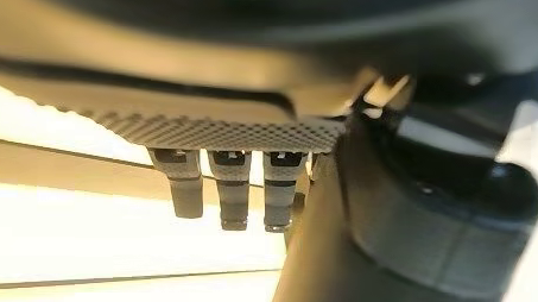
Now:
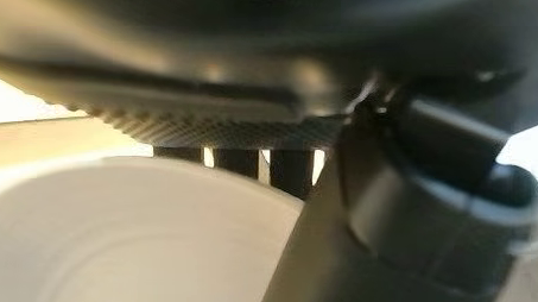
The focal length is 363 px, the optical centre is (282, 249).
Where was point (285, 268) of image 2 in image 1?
moved
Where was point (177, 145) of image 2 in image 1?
on the gripper
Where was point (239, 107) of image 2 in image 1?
on the gripper
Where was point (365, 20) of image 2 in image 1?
on the gripper
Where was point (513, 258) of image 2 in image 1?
on the gripper
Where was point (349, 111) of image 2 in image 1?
on the gripper
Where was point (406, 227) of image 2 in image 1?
on the gripper
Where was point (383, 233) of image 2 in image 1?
on the gripper
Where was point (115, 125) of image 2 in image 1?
on the gripper
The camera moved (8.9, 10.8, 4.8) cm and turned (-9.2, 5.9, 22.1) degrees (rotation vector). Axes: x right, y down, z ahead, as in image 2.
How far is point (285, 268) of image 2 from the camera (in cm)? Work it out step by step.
In image 1: it moved, so can't triangulate
Depth by eye ≈ 6.6 cm
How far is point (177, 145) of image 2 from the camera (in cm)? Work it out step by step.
In image 1: it moves with the camera, so can't triangulate
Depth by eye ≈ 8.7 cm
